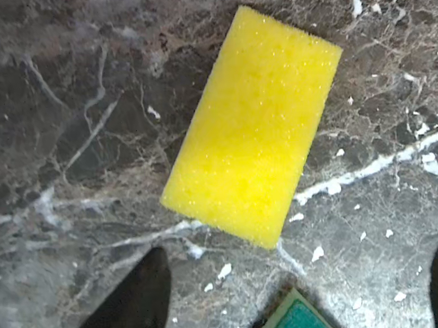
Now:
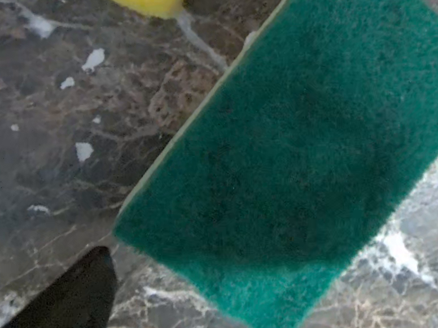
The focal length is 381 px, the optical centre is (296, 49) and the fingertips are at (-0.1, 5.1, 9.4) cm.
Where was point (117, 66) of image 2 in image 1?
[238, 274]
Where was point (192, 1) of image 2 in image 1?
[283, 231]
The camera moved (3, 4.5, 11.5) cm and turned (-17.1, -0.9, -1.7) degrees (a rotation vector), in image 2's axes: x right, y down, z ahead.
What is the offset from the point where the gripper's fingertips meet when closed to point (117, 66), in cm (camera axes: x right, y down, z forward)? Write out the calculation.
In image 1: (238, 274)
Lens distortion: small
Without the rotation = (238, 274) rotated by (17.1, 0.9, 1.7) degrees = (246, 138)
Shift in x = 246 - 117 = 129 px
Pixels from centre = 246 - 296 = -50 px
Depth = (focal length * move right - pixels from centre * move ahead) / shift = (381 * 3 - (-50) * 11.5) / 129 = (1143 - (-575)) / 129 = 1718 / 129 = 13.3 cm
Right of the camera = (x - centre x) * depth / focal length = (117 - 296) * 13.3 / 381 = -6.2 cm
Down from the camera = (y - centre y) * depth / focal length = (66 - 49) * 13.3 / 381 = 0.6 cm
Offset = (right, down, depth) - fingertips = (-6.2, 0.6, 13.3) - (-0.1, 5.1, 9.4) = (-6.1, -4.5, 3.9) cm
Would closing now pinch that exact spot? no
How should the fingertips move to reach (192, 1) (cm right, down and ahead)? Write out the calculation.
In image 1: (283, 231)
Lens distortion: small, but non-square pixels can throw off triangulation
Depth by eye ≈ 13.4 cm
Right of the camera = (x - centre x) * depth / focal length = (192 - 296) * 13.4 / 381 = -3.7 cm
Down from the camera = (y - centre y) * depth / focal length = (1 - 49) * 13.4 / 381 = -1.7 cm
Offset = (right, down, depth) - fingertips = (-3.7, -1.7, 13.4) - (-0.1, 5.1, 9.4) = (-3.6, -6.8, 4.0) cm
Would closing now pinch that exact spot? no
